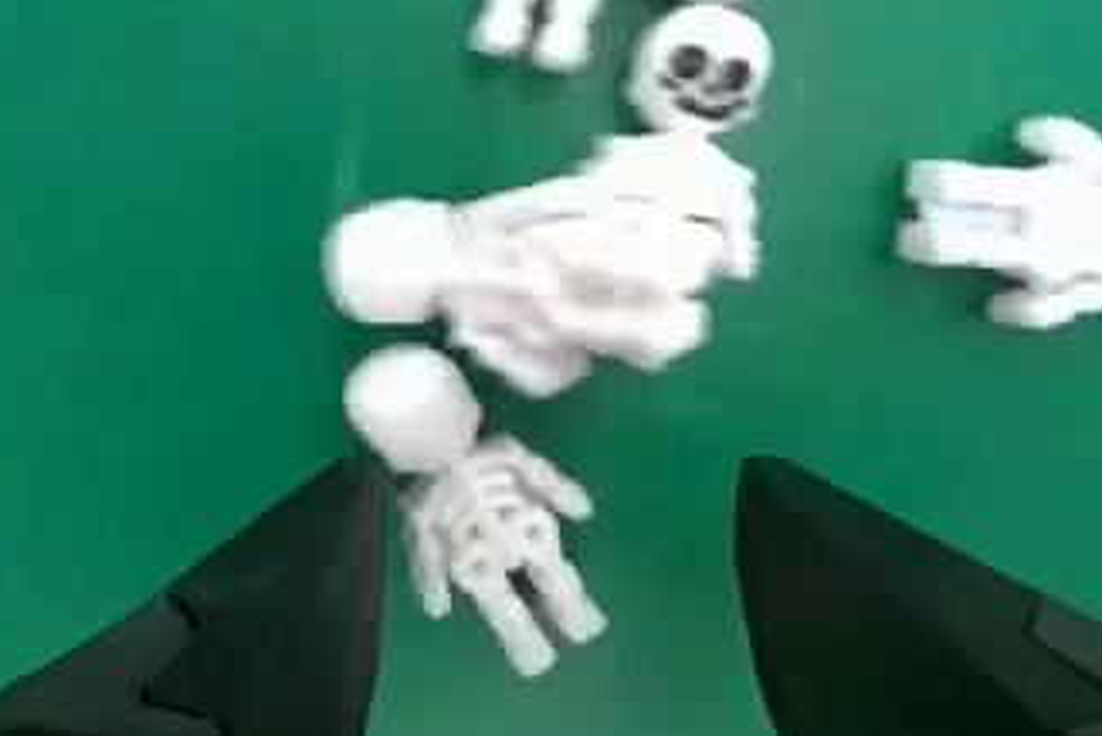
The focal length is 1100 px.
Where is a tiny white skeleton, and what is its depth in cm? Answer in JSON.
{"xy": [1096, 228], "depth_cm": 10.7}
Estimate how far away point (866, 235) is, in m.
0.11
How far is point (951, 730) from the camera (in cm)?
6.7
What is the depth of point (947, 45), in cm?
11.2
